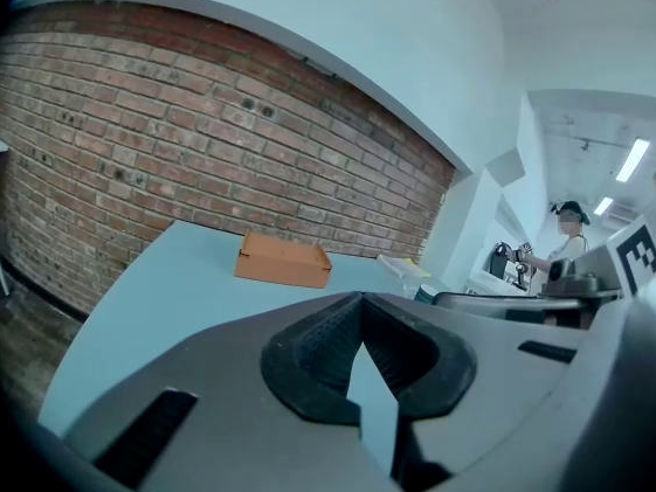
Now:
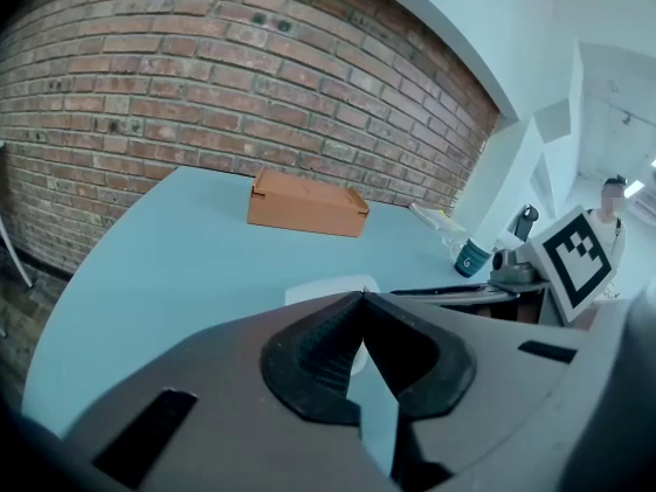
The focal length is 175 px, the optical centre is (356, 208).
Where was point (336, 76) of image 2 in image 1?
[309, 154]
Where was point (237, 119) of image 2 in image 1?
[228, 187]
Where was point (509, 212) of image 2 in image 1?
[474, 253]
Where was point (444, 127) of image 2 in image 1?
[404, 188]
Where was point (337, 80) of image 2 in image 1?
[310, 157]
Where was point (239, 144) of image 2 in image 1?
[228, 207]
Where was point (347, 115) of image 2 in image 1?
[318, 184]
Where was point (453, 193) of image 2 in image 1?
[418, 242]
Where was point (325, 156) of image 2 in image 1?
[300, 218]
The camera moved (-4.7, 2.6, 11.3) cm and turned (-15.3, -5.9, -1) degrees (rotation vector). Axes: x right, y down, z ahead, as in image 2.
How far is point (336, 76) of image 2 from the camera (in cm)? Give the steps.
In image 1: (309, 154)
Lens distortion: too large to triangulate
Depth by eye ~ 43.1 cm
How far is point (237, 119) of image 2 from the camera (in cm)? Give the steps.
In image 1: (228, 187)
Lens distortion: too large to triangulate
Depth by eye ~ 38.9 cm
